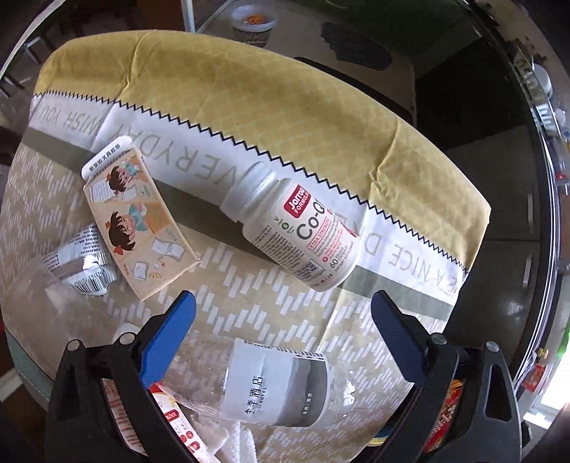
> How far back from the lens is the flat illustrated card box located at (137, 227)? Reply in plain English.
Along the camera's viewing axis, the flat illustrated card box located at (137, 227) is 12.5 cm out.
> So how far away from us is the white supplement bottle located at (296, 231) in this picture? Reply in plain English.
In camera coordinates, the white supplement bottle located at (296, 231) has a depth of 11.6 cm.
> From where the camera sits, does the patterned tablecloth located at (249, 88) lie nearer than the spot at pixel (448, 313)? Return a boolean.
True
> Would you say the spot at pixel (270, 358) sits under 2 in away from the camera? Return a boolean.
False
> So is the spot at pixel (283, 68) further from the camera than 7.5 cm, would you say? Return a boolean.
True
